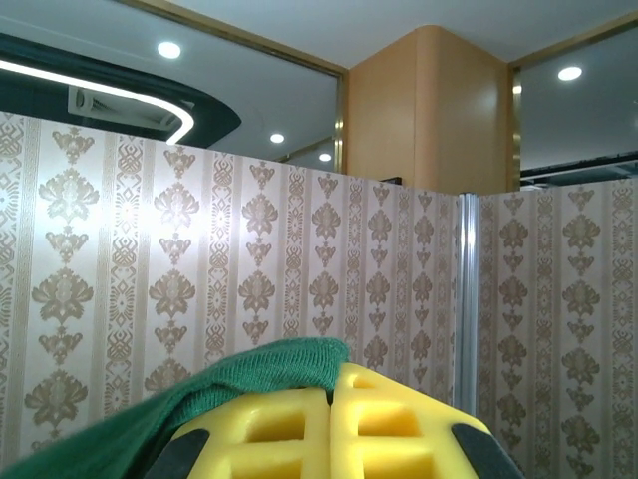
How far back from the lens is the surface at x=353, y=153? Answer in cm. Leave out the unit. 239.2
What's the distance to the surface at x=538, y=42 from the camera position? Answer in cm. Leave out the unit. 214.0
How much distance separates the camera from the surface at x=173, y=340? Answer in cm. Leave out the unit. 59.0
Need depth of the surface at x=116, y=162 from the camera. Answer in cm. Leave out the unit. 54.4
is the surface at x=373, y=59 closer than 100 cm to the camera no
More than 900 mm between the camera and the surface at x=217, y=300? no
